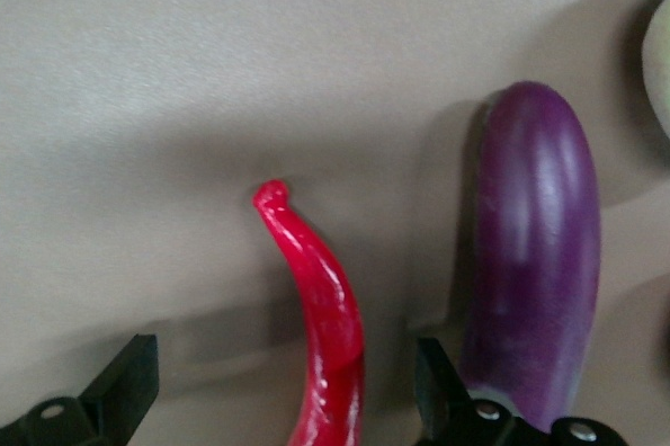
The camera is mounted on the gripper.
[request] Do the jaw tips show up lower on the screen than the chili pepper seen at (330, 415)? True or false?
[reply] false
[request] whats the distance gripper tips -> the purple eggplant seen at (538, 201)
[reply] 10.2 cm
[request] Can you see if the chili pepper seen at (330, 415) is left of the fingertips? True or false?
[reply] false
